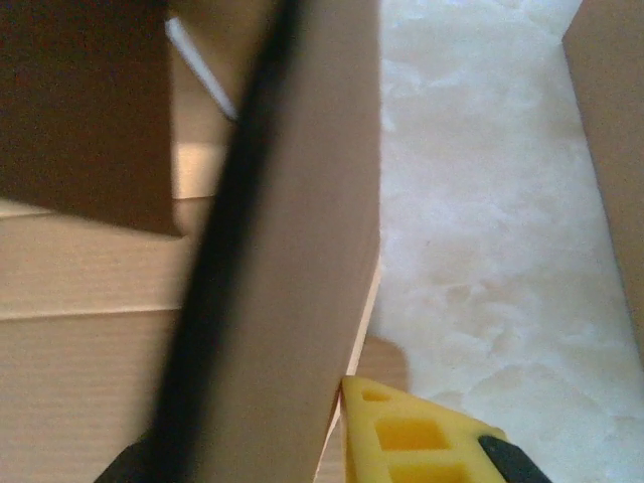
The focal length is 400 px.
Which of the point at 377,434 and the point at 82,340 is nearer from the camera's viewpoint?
the point at 377,434

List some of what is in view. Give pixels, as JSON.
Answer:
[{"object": "box", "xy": [303, 201]}]

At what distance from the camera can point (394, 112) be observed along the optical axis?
7.18 inches

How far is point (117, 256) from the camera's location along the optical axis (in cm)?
18.2

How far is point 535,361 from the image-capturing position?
0.14 m

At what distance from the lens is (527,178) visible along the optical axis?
16.5cm

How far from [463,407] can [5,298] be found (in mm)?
209

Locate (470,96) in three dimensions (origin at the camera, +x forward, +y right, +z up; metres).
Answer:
(0.179, 0.068, 0.068)

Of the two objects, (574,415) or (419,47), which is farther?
(419,47)

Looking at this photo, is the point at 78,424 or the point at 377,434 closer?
the point at 377,434

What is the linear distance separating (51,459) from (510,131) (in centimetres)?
23.8

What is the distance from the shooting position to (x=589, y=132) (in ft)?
0.54

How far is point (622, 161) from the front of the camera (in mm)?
143

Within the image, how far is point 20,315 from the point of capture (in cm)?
18.2

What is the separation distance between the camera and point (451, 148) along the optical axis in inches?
6.83

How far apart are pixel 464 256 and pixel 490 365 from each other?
4.3 cm

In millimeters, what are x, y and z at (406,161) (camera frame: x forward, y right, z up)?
(175, 37, 37)

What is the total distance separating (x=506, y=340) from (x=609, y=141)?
86mm
